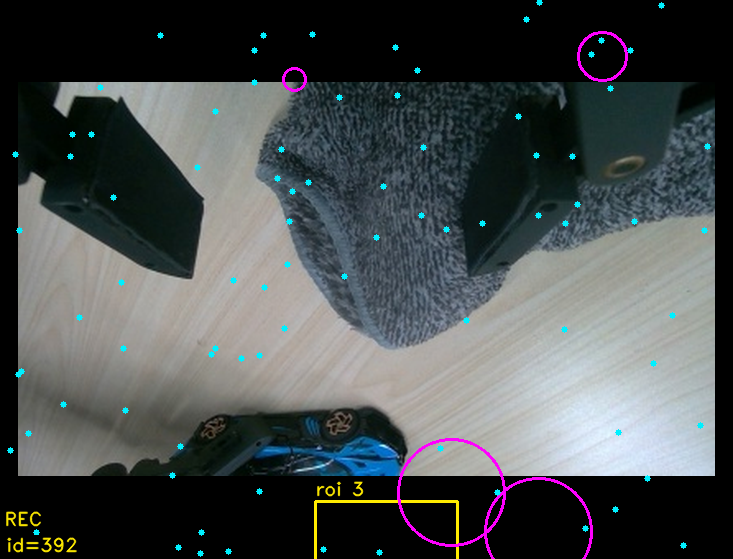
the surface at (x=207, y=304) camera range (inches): 7.6
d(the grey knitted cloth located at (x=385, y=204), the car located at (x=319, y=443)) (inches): 6.1
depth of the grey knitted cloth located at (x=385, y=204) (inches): 4.3
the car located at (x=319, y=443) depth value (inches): 8.1
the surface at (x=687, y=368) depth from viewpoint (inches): 6.7
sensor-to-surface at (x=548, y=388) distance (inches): 7.4
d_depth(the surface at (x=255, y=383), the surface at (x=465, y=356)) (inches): 1.4
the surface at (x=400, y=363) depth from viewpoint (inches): 7.7
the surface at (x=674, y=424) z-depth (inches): 7.4
